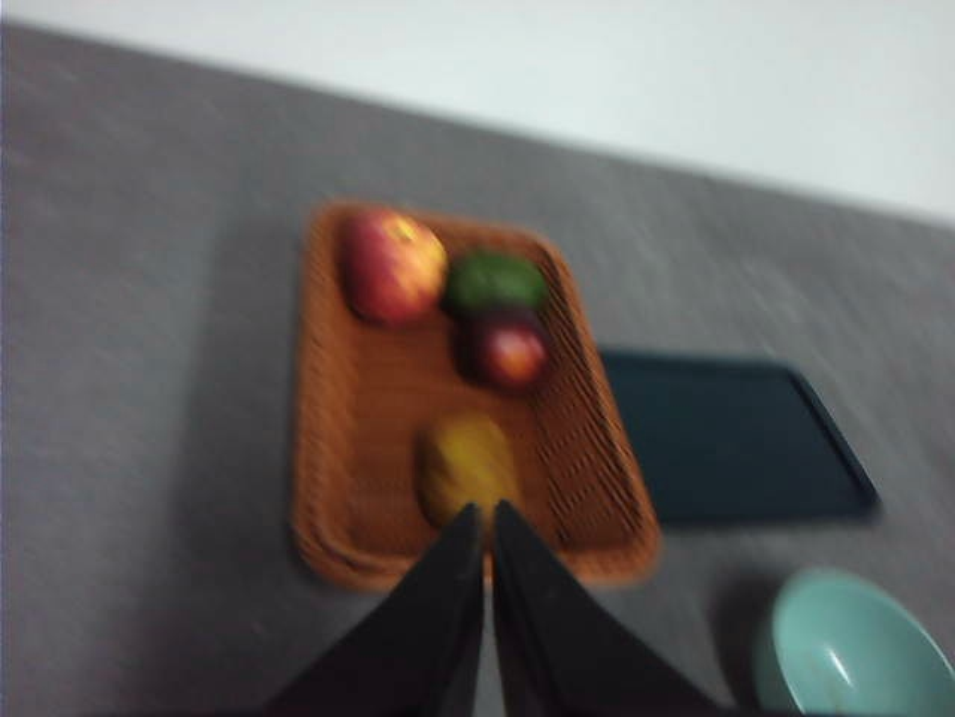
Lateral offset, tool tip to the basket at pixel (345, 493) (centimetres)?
left by 8.2
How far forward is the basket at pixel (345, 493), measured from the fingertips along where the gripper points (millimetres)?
229
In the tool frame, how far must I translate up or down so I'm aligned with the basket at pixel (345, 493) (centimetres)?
down by 13.5
